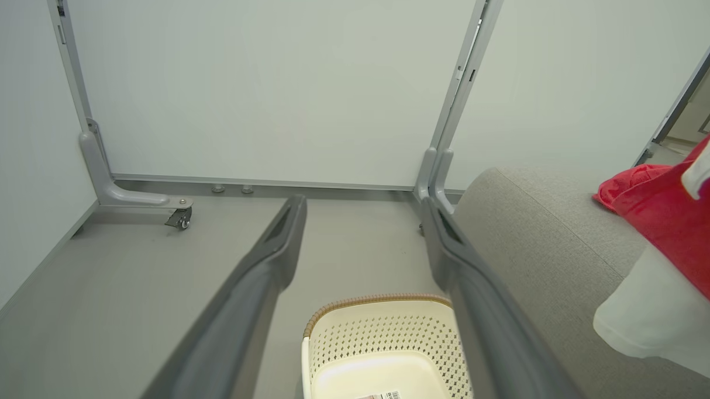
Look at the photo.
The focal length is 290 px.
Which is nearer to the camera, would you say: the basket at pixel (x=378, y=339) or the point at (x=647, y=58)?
Should be the basket at pixel (x=378, y=339).
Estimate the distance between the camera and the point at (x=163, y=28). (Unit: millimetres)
Depth: 627 millimeters.
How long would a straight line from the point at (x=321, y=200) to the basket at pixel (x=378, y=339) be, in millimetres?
They're about 542 millimeters apart.
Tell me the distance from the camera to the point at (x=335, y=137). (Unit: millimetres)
Maybe 874 millimeters.
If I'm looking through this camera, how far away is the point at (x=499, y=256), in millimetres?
It's roughly 580 millimeters from the lens.
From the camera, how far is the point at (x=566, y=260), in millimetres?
Looks like 458 millimeters.
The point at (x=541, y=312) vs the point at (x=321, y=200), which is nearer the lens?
The point at (x=541, y=312), by the look of it.
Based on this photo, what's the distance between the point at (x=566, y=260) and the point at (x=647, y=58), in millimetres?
That's roughly 1016 millimeters.
